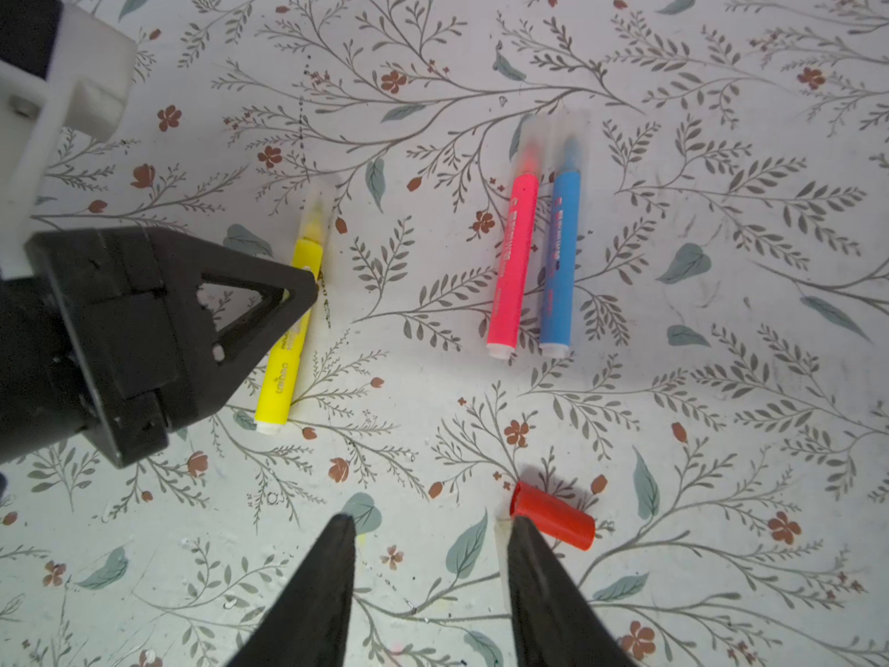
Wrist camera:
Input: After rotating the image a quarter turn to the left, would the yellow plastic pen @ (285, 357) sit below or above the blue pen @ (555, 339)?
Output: below
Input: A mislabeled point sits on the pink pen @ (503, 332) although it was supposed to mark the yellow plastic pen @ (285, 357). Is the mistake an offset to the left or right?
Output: right
